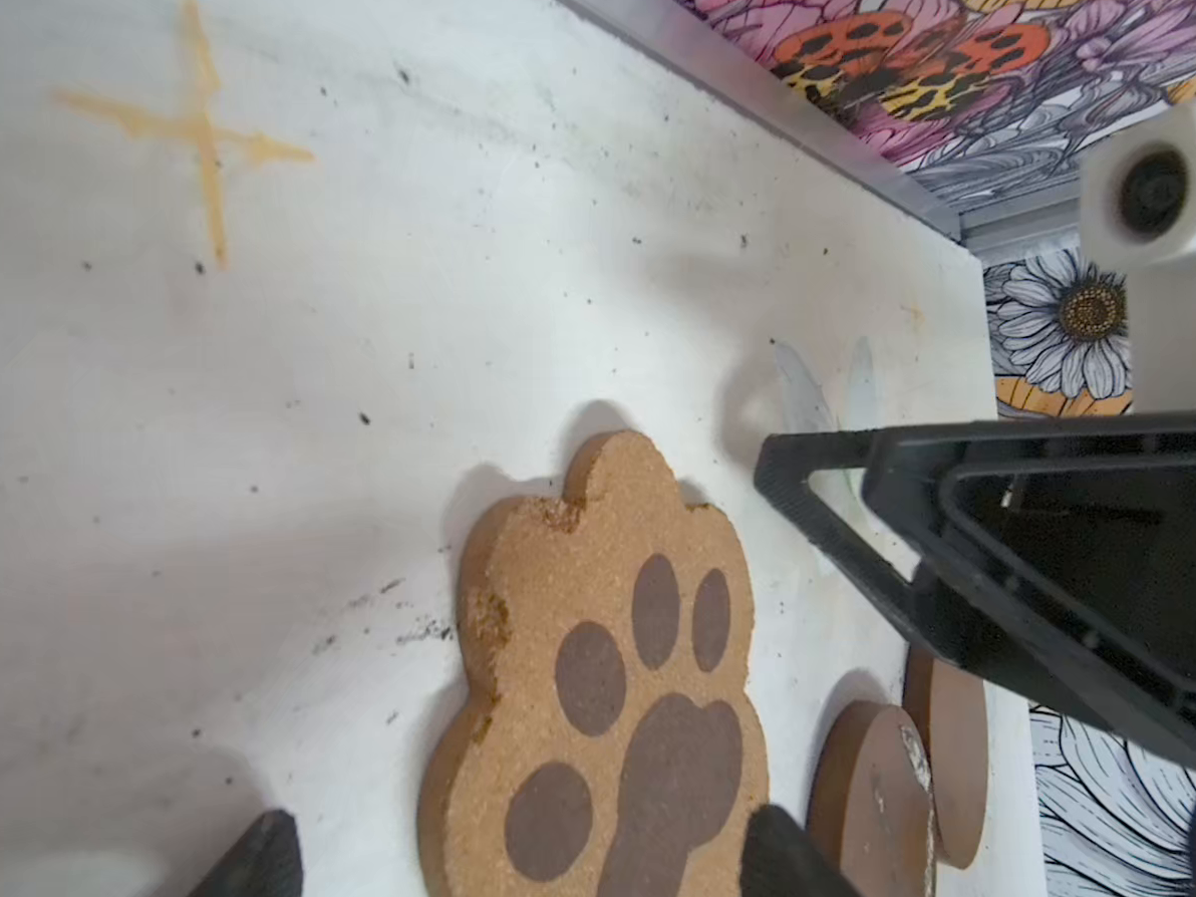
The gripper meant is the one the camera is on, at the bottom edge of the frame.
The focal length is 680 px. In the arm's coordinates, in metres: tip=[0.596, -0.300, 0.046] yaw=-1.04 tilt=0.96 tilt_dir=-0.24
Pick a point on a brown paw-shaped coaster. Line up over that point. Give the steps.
Brown paw-shaped coaster: at (602, 741)
Where the gripper would land: (400, 811)
Gap right in the picture ~ 0.047 m
Gap up in the picture ~ 0.005 m
Picture right, in the arm's axes = (cos(yaw), sin(yaw)) = (cos(-1.04), sin(-1.04)) = (0.506, -0.862)
Picture up, in the arm's axes = (-sin(yaw), cos(yaw)) = (0.862, 0.506)
Move = gap right * picture right + gap up * picture up = 0.047 * (0.506, -0.862) + 0.005 * (0.862, 0.506) = (0.028, -0.038) m
Goal = tip + move = (0.596, -0.300) + (0.028, -0.038) = (0.624, -0.338) m
Length of the move = sqrt(0.028**2 + (-0.038)**2) = 0.047 m
Lined up already (within 0.02 m)? 0.047 >= 0.02, so no
